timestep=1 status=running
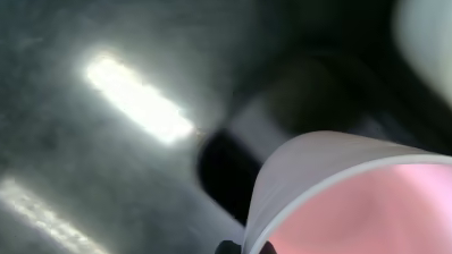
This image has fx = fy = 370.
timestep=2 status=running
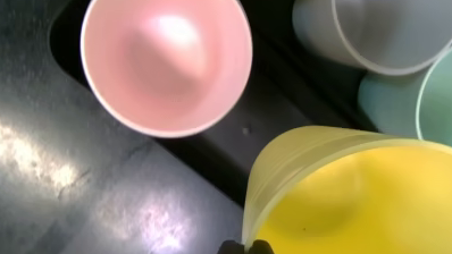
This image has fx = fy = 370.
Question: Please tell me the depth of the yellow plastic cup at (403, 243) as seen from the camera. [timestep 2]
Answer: I'd say 138 mm.

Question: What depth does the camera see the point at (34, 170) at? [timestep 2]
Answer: Roughly 244 mm from the viewpoint.

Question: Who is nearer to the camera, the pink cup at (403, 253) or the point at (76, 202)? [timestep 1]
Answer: The pink cup at (403, 253) is nearer the lens.

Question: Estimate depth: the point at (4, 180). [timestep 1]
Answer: 227 mm.

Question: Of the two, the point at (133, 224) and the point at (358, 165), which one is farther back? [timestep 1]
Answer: The point at (133, 224) sits farther back.

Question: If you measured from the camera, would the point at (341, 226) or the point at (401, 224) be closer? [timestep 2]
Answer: The point at (401, 224) sits closer.

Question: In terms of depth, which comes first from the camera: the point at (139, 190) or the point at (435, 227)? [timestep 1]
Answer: It looks like the point at (435, 227) is nearer.

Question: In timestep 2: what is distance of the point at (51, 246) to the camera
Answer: Approximately 252 mm.

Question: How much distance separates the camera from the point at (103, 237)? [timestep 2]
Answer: That's 258 mm.

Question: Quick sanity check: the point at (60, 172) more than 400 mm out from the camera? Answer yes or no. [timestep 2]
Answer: No

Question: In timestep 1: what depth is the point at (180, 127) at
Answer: Roughly 209 mm from the viewpoint.

